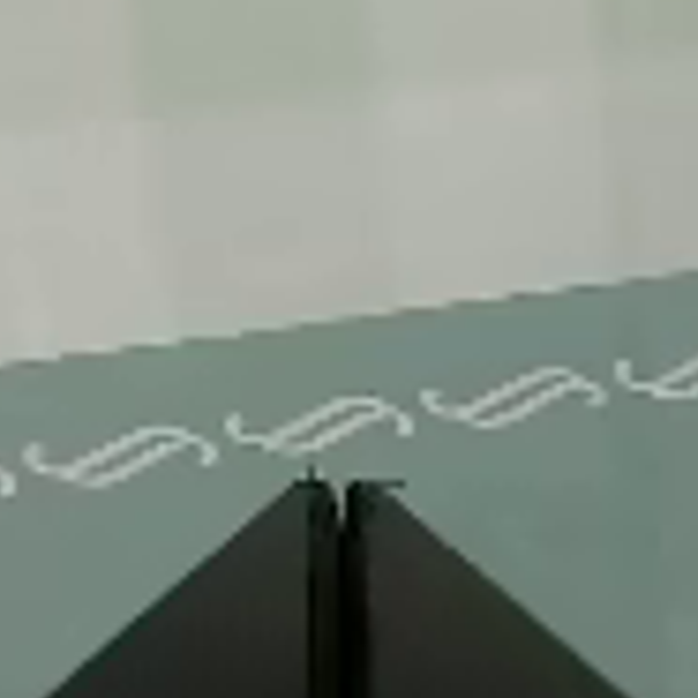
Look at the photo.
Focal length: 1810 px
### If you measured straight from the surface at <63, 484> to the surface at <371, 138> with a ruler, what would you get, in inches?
3.2 inches

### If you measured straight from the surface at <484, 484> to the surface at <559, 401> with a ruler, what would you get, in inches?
0.8 inches

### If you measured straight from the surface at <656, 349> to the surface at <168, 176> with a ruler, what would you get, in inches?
3.7 inches

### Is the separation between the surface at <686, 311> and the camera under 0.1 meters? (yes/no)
No

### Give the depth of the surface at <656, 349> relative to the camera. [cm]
32.9 centimeters

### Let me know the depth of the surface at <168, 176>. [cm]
31.0 centimeters

